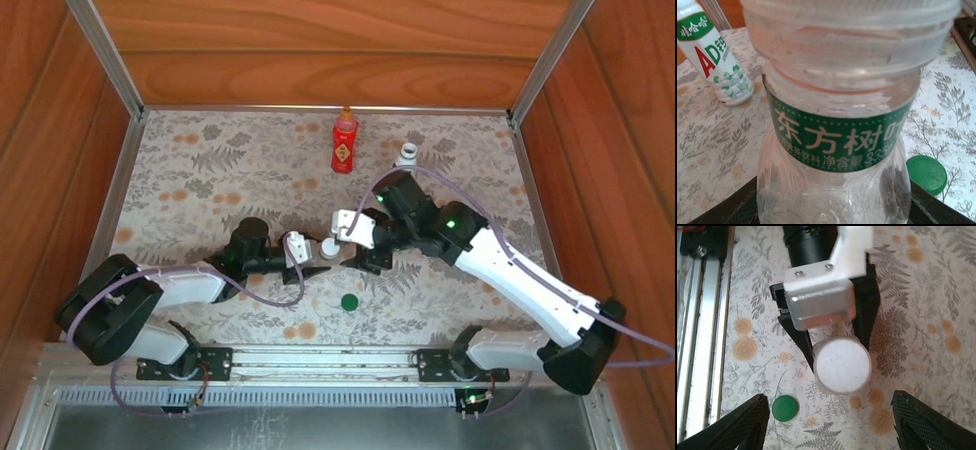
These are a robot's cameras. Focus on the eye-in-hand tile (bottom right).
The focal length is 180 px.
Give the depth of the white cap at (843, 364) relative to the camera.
11.9cm
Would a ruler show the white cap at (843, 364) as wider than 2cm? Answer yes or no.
yes
